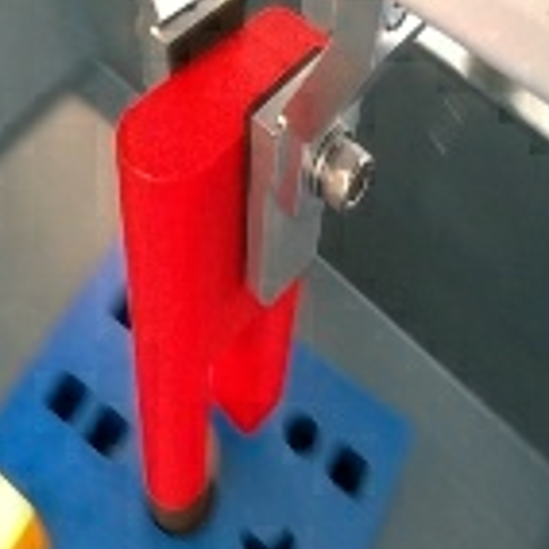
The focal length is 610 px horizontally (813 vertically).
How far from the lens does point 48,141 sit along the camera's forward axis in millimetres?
530

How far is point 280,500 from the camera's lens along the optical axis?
14.32 inches

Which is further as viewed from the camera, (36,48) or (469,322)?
(36,48)

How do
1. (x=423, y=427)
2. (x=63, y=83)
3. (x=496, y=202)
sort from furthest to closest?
(x=63, y=83) > (x=423, y=427) > (x=496, y=202)

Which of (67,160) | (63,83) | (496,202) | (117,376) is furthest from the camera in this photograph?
(63,83)

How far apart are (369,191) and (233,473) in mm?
193

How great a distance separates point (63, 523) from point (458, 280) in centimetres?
29.6

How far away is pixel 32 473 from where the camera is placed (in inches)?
13.78

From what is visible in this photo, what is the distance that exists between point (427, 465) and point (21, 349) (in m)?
0.307

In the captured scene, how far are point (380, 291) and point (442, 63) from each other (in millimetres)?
142

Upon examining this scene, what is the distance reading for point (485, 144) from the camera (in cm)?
40.3

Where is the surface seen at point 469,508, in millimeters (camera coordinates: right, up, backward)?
(136, -124, -431)

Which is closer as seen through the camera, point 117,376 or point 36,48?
point 117,376

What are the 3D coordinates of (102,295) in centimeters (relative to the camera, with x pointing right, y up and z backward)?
(-12.0, -1.1, -41.0)

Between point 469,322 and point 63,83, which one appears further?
point 63,83

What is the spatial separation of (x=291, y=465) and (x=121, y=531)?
109mm

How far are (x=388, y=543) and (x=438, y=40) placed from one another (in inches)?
9.92

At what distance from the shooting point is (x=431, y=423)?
0.456m

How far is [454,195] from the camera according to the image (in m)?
0.427

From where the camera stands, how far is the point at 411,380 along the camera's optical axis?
470 millimetres

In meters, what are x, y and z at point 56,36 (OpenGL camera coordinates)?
(-0.202, 0.165, -0.553)

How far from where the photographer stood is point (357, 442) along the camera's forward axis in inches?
15.24

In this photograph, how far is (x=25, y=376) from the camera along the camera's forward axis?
0.377 m
